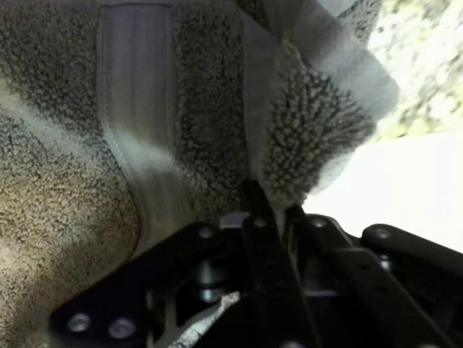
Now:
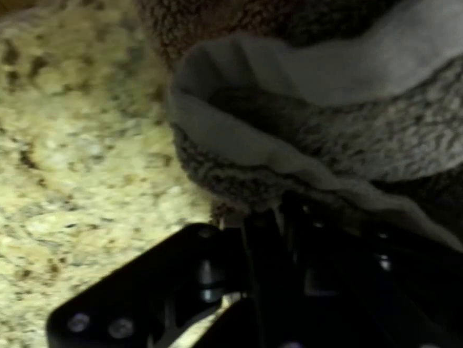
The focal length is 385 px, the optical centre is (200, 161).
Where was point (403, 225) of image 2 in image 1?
moved
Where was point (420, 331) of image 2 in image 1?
on the gripper
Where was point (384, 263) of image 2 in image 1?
on the gripper
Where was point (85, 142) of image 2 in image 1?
out of view
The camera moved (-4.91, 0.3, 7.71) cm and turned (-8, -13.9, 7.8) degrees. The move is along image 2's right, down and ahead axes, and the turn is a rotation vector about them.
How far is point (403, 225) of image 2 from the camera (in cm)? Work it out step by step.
In image 1: it moved, so can't triangulate
Depth by eye ≈ 13.6 cm
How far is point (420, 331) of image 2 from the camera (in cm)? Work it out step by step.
In image 1: it moves with the camera, so can't triangulate
Depth by eye ≈ 7.3 cm
